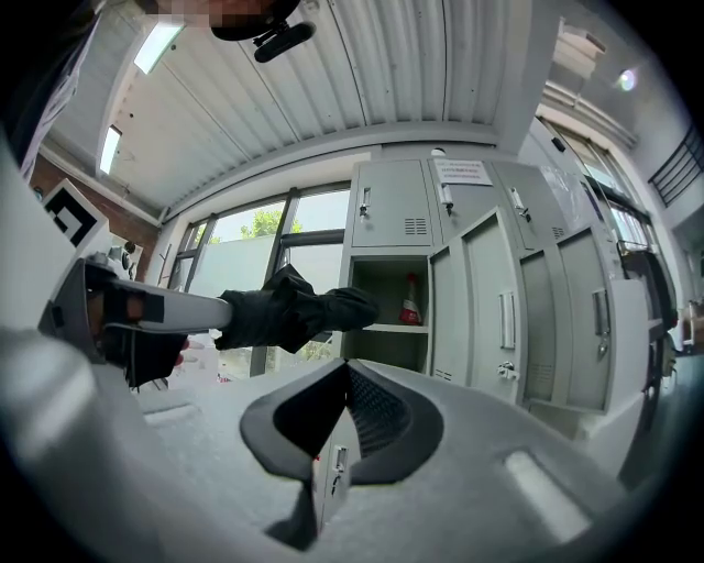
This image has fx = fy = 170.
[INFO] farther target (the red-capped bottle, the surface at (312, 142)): the surface at (312, 142)
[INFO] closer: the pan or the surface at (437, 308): no pan visible
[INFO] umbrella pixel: (292, 308)
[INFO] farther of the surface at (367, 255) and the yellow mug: not in the image
